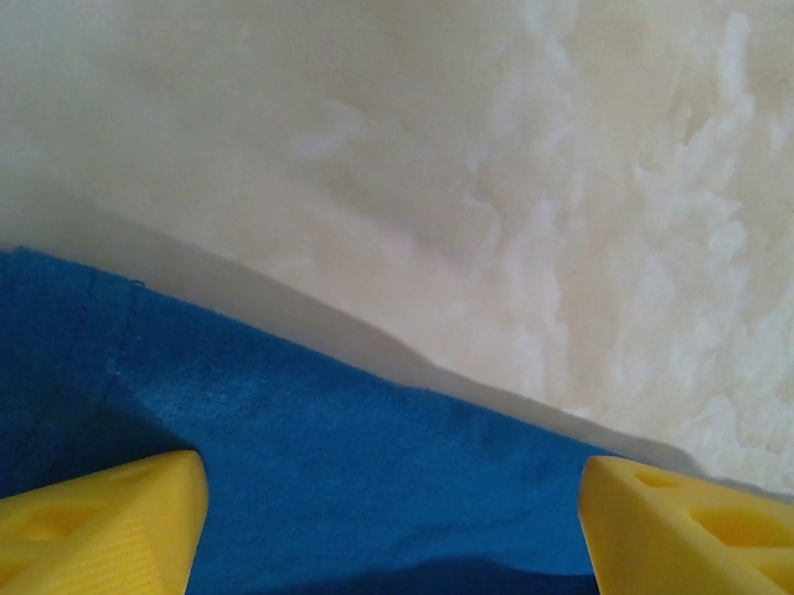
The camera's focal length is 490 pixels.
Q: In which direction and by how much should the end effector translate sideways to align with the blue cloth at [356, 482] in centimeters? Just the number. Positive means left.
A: +0.8
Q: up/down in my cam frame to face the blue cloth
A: down
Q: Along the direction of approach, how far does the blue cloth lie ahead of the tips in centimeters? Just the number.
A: 1.5
